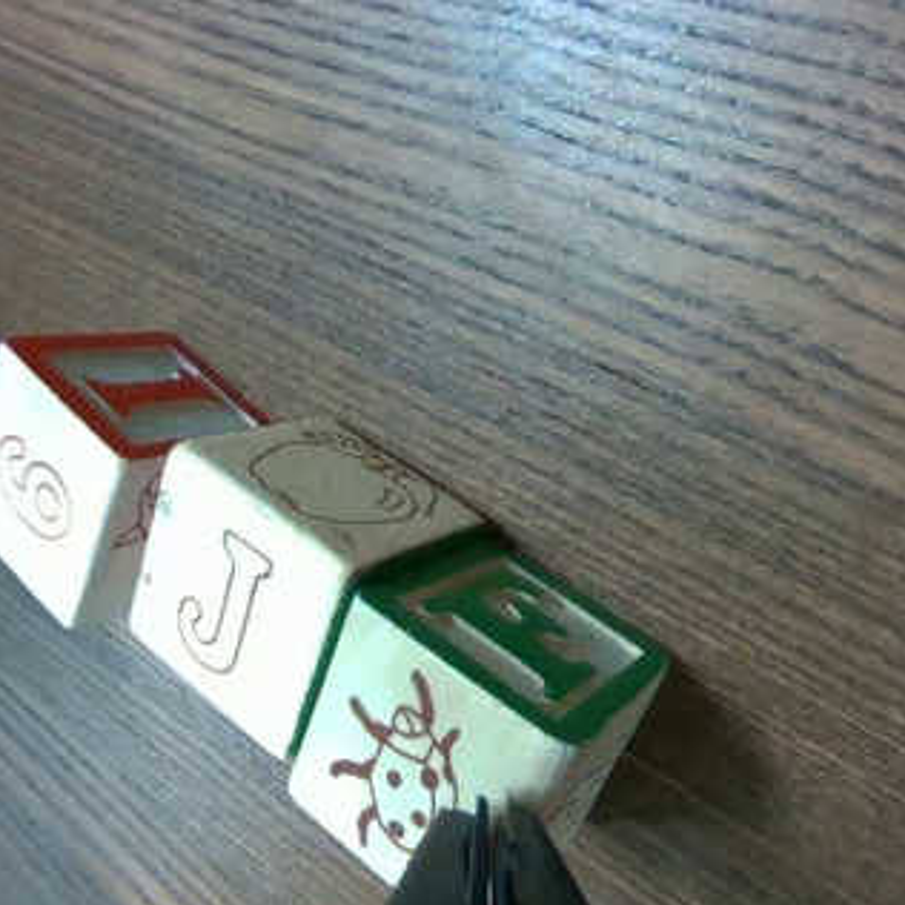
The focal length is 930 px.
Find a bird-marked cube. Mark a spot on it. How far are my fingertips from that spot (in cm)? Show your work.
Where the fingertips would meet: at (487, 853), depth ~ 9.5 cm
Bird-marked cube: at (93, 402), depth ~ 12.7 cm
Forward = object depth - fingertip depth = 12.7 - 9.5 = 3.2 cm
Right of the fingertips ~ -5.4 cm
Down from the fingertips ~ -5.0 cm
Distance = sqrt(forward**2 + right**2 + down**2) = sqrt(3.2**2 + (-5.4)**2 + (-5.0)**2) = 8.0 cm
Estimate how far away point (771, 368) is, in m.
0.103
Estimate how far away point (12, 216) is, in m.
0.169
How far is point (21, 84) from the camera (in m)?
0.161
